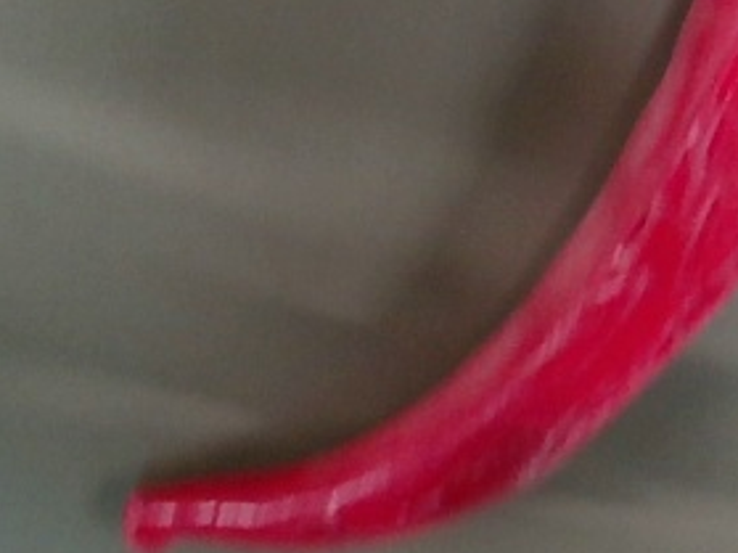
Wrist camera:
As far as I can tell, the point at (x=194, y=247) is 6.7 in from the camera.
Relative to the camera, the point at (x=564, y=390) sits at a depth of 6.4 in.
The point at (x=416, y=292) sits 6.9 in from the camera.
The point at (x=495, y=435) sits 6.6 in from the camera.
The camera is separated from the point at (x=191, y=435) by 7.3 in.
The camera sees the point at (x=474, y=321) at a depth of 7.0 in.
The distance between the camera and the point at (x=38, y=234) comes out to 6.6 in.
